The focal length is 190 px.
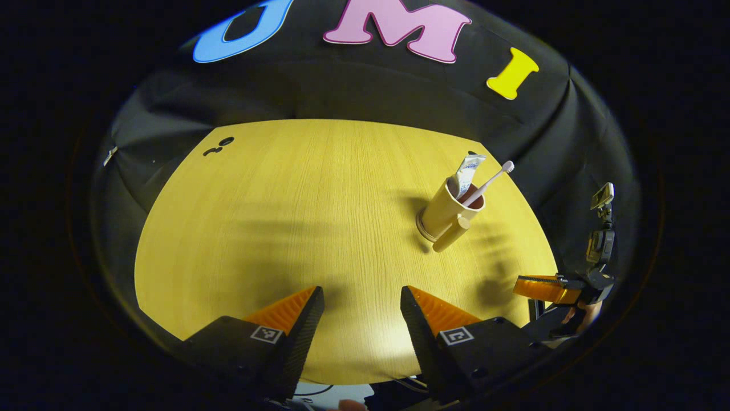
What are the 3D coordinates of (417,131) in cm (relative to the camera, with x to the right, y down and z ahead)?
(19.7, -33.1, 59.5)

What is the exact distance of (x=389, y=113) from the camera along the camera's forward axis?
52.1 cm

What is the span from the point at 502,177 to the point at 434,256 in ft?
1.680

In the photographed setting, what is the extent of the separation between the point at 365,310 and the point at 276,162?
40.3 centimetres

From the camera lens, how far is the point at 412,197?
0.388m

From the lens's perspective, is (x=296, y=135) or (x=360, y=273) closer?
(x=360, y=273)

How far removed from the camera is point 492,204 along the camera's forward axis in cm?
42.8

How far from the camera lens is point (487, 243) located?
345 mm

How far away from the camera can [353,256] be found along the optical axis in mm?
290

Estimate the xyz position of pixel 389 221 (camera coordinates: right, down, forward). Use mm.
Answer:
(48, 23, 341)

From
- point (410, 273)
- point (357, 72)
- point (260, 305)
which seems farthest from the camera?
point (357, 72)

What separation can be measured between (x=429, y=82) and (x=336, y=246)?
1.875 feet

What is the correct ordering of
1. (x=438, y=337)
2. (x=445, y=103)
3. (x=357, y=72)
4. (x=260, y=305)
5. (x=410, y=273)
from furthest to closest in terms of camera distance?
1. (x=445, y=103)
2. (x=357, y=72)
3. (x=410, y=273)
4. (x=260, y=305)
5. (x=438, y=337)

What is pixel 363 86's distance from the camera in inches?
16.24

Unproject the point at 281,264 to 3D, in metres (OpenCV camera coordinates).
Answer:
(-0.133, 0.098, 0.260)

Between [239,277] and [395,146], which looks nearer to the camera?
[239,277]

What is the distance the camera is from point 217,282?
0.212 meters

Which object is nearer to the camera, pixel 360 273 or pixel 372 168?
pixel 360 273

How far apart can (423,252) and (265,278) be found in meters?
0.276

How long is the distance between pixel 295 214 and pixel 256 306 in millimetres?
198

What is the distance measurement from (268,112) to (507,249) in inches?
32.68

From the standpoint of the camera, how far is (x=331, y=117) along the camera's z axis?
20.65 inches

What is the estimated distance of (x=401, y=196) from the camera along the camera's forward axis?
384mm
